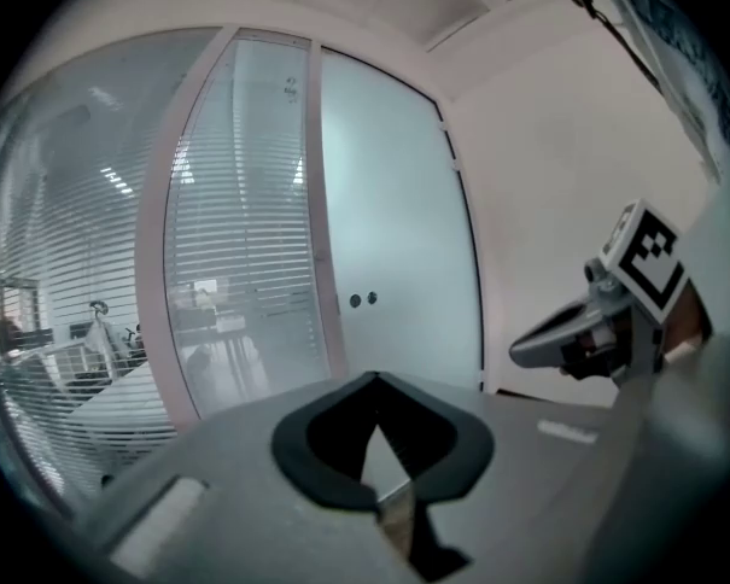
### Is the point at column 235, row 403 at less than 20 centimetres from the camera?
No

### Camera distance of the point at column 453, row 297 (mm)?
781 millimetres

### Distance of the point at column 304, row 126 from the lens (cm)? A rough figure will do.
43 centimetres

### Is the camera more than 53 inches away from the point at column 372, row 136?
No

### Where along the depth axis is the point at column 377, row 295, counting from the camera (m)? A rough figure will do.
0.57 metres

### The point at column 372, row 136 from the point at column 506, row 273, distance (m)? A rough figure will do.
0.94 metres

